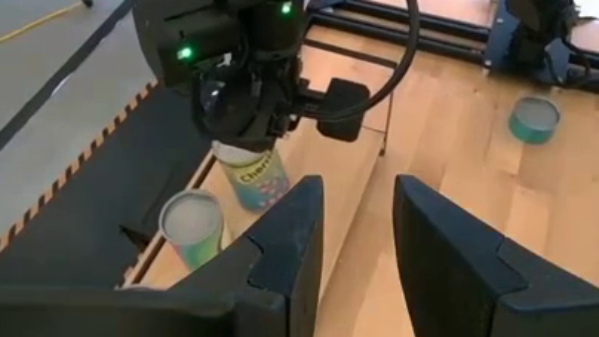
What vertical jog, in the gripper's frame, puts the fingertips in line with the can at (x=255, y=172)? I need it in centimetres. down by 19.7
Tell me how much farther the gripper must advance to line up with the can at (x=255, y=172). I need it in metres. 0.394
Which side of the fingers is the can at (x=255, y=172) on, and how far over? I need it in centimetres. left by 7.5
